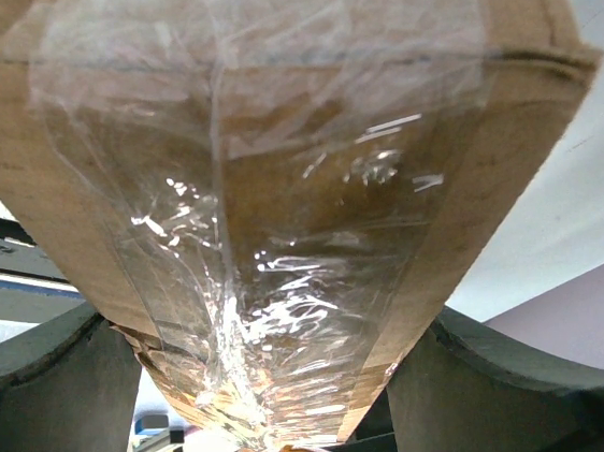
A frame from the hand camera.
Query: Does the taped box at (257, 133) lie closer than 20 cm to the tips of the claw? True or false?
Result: true
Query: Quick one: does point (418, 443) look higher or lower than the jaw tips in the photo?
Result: lower
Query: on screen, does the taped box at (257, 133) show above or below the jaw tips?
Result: above
